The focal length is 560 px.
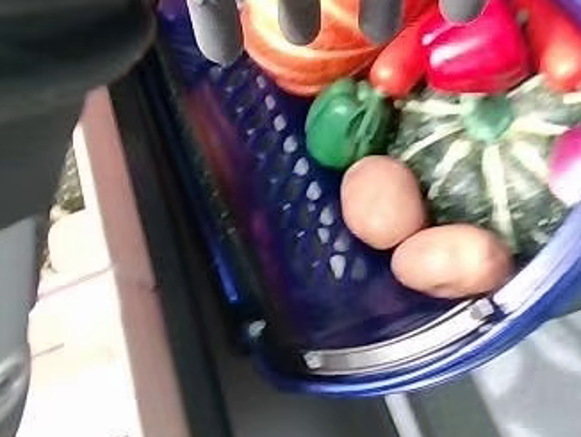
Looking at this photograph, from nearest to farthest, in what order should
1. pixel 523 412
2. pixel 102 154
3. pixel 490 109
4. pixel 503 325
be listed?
pixel 503 325 → pixel 102 154 → pixel 490 109 → pixel 523 412

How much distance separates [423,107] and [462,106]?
37 millimetres

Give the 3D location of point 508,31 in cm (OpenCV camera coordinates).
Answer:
(17.2, -14.8, 42.6)

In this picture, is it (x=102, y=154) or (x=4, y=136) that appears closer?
(x=4, y=136)

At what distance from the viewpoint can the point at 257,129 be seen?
21.23 inches

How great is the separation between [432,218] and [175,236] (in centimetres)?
23.3

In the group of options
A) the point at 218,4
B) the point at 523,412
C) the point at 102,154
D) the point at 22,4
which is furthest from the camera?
the point at 523,412

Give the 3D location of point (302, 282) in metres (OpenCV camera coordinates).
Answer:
(0.009, 0.050, 0.455)

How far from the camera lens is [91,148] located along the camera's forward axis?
37.7 centimetres

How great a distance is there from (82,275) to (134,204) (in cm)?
5.4

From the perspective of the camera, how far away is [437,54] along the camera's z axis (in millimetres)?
441

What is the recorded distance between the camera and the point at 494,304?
306 mm

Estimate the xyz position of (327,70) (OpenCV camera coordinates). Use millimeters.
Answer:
(33, -138, 513)

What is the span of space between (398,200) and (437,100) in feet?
0.33

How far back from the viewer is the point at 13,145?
0.214ft

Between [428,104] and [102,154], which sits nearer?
[102,154]

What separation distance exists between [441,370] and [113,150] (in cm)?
25.5

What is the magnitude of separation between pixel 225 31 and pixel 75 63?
109mm

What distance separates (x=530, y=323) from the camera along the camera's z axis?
0.30 m

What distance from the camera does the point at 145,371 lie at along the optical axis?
324mm

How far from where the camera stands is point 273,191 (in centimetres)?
50.3

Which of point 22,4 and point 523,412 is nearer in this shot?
point 22,4

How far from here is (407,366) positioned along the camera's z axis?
1.065 ft
